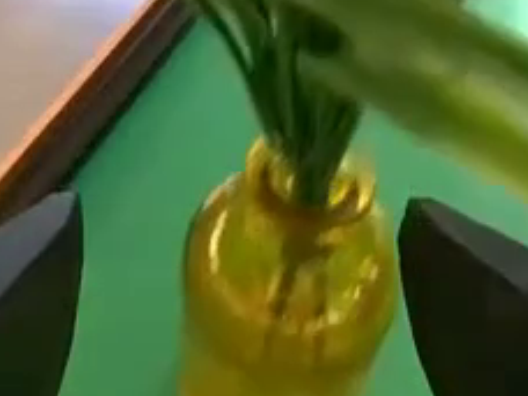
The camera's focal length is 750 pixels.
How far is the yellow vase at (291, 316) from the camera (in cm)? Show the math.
Physical size: about 5.9 cm
Edges: (183, 289), (383, 339)
Size in the image = sqrt((383 - 183)^2 + (339 - 289)^2) = 206 px
Distance from the camera = focal length * physical size / size in the image = 750 * 5.9 / 206 = 21.5 cm
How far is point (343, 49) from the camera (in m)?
0.139
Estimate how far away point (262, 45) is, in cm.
15.3
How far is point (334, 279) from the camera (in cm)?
19.9
